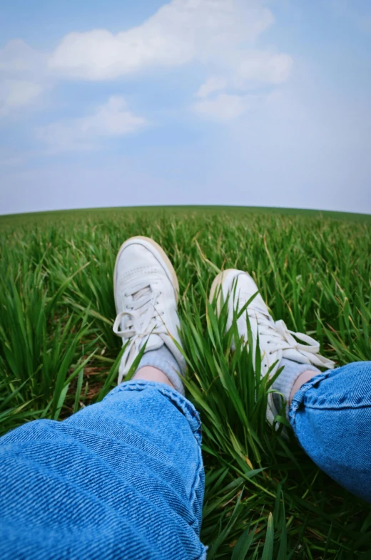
Q: i need the depth for the white sneaker near (264, 328)
In cm, please. Roughly is fine. Return JSON.
A: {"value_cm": 61}
